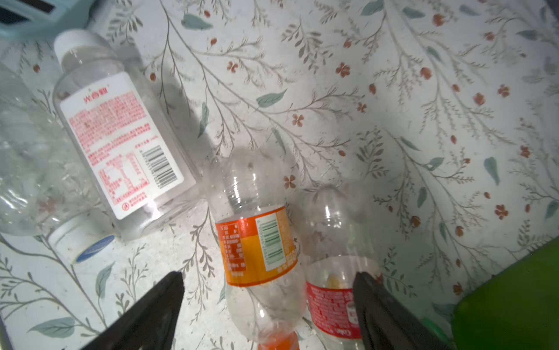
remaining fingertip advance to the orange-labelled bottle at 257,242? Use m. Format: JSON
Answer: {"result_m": 0.035}
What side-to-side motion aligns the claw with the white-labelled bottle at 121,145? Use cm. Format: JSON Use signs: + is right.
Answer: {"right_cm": -10.4}
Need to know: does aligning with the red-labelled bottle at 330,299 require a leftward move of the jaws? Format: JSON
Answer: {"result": false}
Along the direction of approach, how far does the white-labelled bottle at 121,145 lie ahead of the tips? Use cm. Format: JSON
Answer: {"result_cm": 7.2}
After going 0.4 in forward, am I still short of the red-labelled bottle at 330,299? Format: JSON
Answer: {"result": true}
